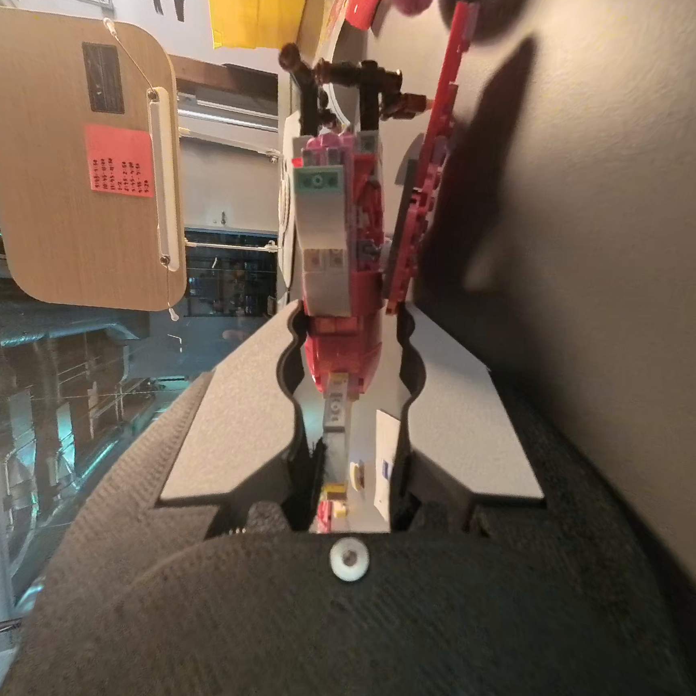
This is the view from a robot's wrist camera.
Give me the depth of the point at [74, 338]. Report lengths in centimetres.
Roughly 442 centimetres.
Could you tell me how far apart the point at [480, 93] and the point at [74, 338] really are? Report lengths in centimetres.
approx 567 centimetres
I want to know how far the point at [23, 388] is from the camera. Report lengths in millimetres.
It's 3194 millimetres away.
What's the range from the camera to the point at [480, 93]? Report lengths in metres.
Around 0.10 metres.
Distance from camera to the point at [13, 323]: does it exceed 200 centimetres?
Yes.
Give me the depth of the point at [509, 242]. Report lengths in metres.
Estimated at 0.09 metres.
